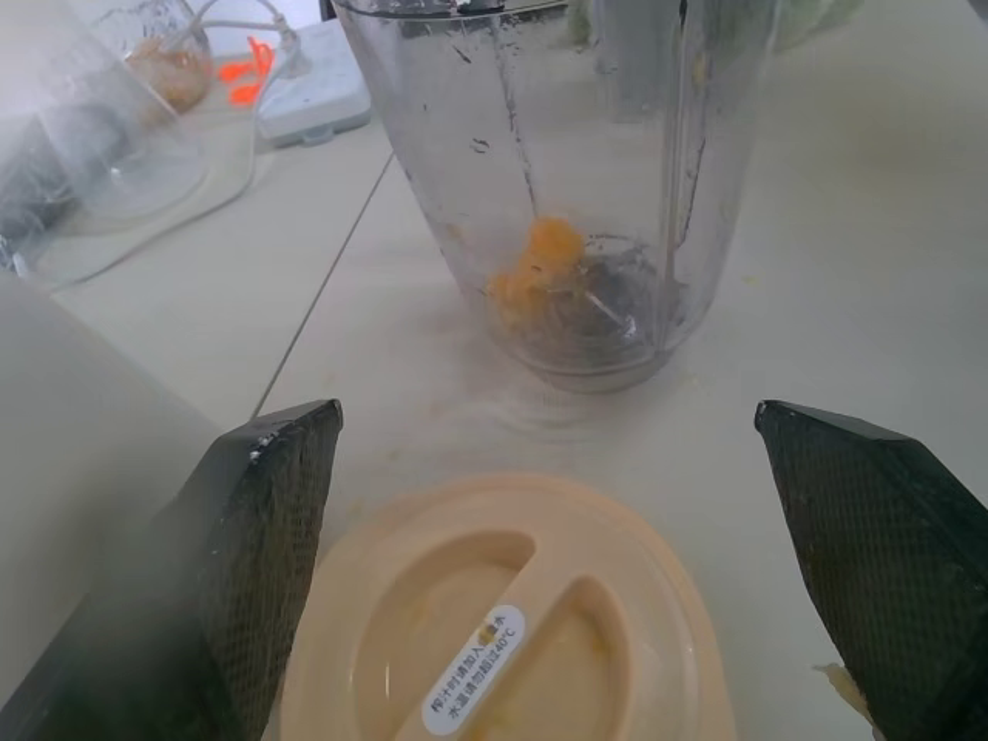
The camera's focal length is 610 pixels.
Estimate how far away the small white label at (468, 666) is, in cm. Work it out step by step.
Real size ≈ 1.2 cm
Edges: (455, 657), (492, 683)
Size in the image = √((492 - 455)² + (683 - 657)²) = 45 px
Depth = focal length × real size / size in the image = 610 × 1.2 / 45 = 16.3 cm
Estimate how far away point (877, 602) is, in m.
0.069
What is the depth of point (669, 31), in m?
0.130
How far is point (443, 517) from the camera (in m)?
0.206
